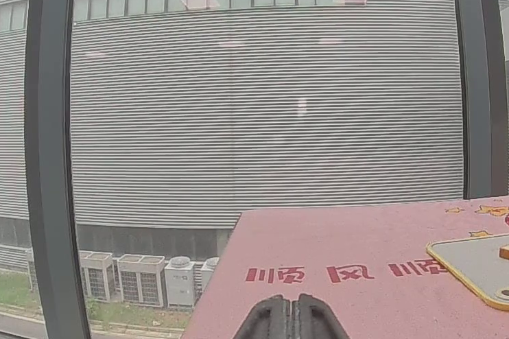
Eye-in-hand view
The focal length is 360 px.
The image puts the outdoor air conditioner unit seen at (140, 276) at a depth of 1192 millimeters.
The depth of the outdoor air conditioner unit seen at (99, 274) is 1196 millimeters.
